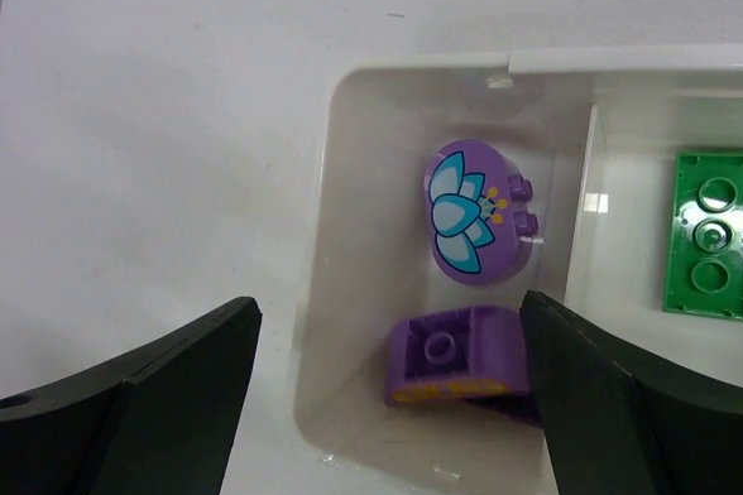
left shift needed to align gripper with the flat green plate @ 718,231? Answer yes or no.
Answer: no
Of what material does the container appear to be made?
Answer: The container appears to be made of plastic.
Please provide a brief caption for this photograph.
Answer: Purple and green toy bricks in a white divided bin
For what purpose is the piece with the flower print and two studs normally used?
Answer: It is normally used for connecting with other pieces to build toy structures.
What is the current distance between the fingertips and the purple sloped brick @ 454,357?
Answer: 65mm
